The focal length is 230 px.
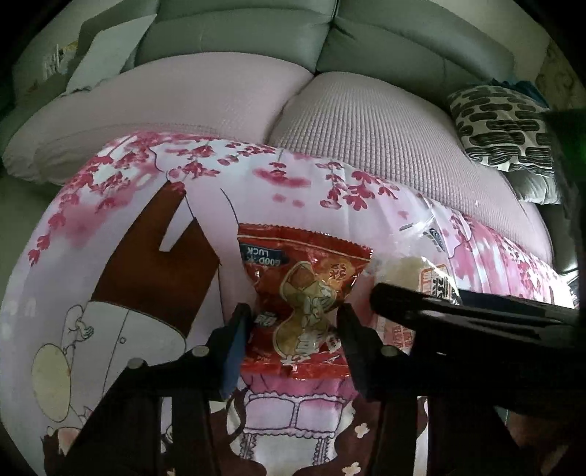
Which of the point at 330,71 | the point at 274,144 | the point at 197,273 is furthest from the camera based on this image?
the point at 330,71

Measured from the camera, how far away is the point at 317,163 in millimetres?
223

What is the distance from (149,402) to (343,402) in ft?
0.363

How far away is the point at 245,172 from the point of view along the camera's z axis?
19.4 cm

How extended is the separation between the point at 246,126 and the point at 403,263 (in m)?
0.290

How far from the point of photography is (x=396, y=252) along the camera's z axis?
0.174m

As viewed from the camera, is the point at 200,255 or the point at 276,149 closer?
the point at 200,255

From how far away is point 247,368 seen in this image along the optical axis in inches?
4.19

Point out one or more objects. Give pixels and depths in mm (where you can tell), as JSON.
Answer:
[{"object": "red peanut snack packet", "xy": [311, 293], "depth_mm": 106}, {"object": "bun", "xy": [414, 271], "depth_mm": 117}, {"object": "pink blossom tablecloth", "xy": [147, 227], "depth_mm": 143}, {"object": "black-and-white patterned cushion", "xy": [502, 128]}]

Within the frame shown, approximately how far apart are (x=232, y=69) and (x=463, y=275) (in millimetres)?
603

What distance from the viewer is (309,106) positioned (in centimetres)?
32.5

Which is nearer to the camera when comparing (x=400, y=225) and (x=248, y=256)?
(x=248, y=256)

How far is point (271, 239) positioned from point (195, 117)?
0.294m

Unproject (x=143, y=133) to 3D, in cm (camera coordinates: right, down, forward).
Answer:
(-19.5, -15.5, 21.7)

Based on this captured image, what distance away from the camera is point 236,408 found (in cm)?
10.3

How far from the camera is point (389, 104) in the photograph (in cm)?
36.2

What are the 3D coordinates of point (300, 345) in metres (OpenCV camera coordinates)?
(0.004, 0.044, 0.100)

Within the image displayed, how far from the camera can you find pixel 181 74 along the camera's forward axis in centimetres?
36.6
